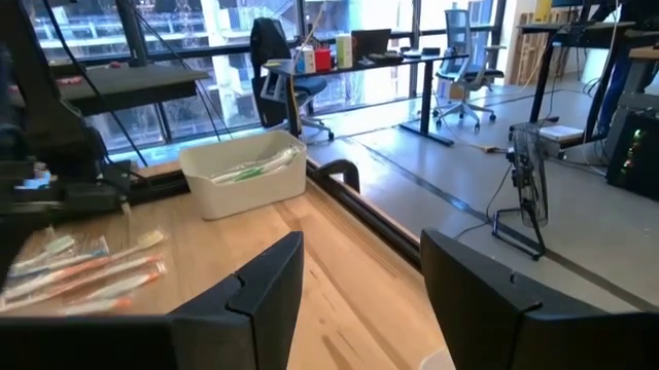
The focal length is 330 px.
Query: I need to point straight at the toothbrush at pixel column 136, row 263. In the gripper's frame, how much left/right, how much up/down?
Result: Left 26.7 centimetres; down 18.7 centimetres
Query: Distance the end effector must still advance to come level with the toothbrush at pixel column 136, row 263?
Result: Around 26.3 centimetres
